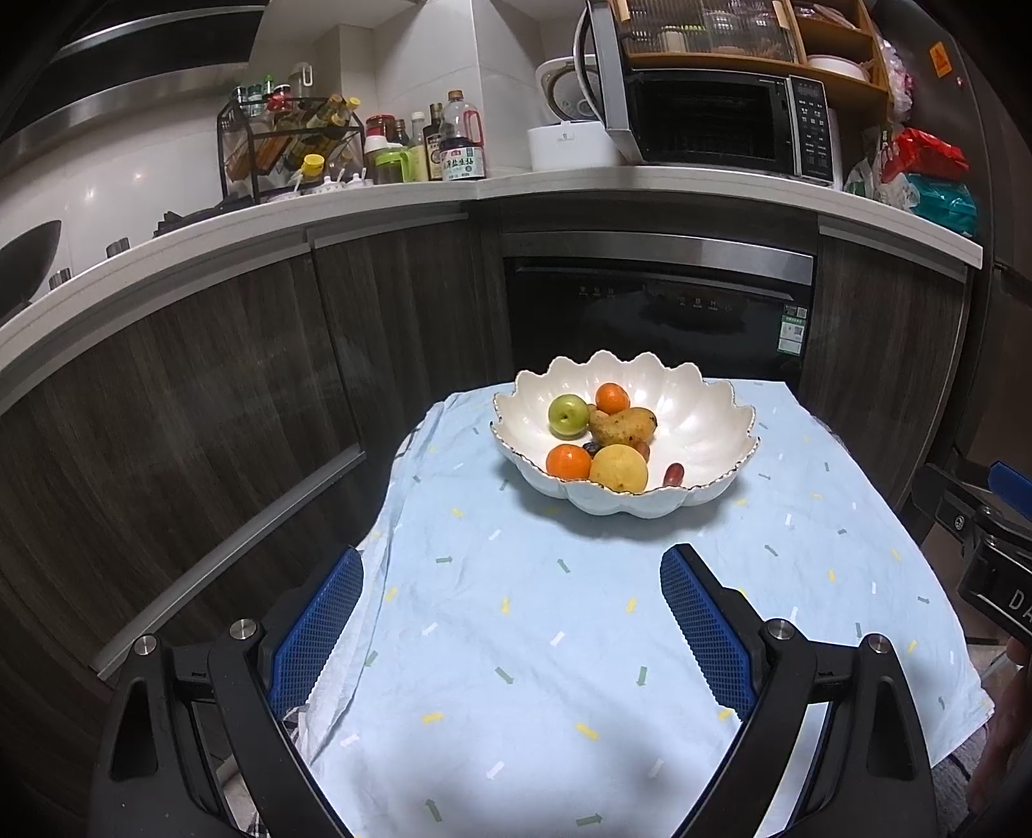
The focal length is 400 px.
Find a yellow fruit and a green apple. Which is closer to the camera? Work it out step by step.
Yellow fruit: at (618, 467), depth: about 33.4 cm
Green apple: at (567, 414), depth: about 44.5 cm
Depths: 33.4 < 44.5
Closer: yellow fruit
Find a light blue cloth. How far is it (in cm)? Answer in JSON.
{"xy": [510, 682], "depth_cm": 23.1}
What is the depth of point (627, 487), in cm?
33.2
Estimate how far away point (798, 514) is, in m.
0.318
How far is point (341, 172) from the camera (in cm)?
64.4
